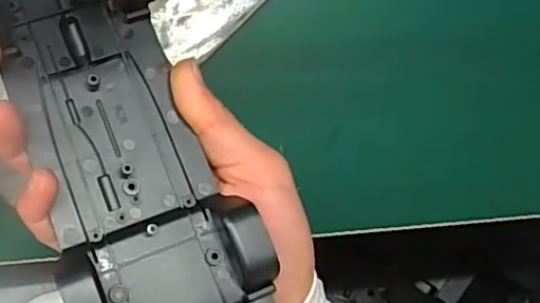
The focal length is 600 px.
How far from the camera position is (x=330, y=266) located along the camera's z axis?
0.902 m

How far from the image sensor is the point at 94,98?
0.784ft

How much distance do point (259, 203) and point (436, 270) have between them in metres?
0.723

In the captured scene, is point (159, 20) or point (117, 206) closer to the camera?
point (117, 206)

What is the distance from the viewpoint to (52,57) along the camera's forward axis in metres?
0.238

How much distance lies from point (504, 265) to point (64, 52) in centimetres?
80.6

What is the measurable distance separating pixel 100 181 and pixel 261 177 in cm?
6.5

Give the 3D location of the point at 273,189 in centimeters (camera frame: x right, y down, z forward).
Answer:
(0.0, 1.5, 24.8)

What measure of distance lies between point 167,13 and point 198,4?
0.017 metres

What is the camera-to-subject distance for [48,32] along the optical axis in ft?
0.788

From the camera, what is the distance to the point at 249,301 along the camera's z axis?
232 mm

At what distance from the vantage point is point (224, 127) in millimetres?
249

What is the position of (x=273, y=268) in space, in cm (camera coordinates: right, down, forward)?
(0.0, 4.4, 23.4)

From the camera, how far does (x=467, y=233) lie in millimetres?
905

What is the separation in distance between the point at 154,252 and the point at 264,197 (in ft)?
0.161

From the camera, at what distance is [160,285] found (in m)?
0.226

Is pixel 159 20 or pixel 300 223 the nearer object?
pixel 300 223

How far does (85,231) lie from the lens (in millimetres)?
224

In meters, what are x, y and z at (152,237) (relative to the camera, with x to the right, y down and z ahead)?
(-0.045, 0.033, 0.230)

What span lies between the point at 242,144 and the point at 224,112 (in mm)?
15
